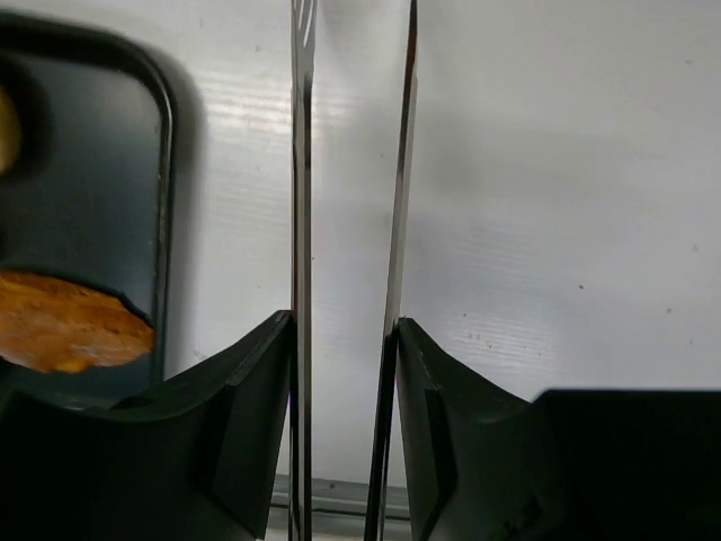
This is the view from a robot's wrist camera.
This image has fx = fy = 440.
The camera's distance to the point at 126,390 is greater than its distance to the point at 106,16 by 0.062 m.
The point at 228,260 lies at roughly 0.258 m from the camera.
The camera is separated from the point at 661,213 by 0.254 m.
